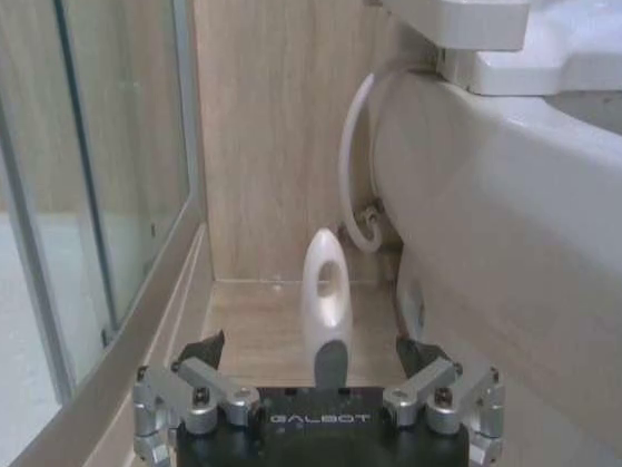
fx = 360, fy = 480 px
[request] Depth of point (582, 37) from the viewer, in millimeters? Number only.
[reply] 399
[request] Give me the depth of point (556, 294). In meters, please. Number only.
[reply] 0.310
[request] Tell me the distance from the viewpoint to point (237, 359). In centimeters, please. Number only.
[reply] 69.3
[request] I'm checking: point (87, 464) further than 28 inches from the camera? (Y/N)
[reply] N
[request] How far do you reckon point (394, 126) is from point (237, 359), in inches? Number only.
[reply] 16.9
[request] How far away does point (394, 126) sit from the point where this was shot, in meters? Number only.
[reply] 0.549
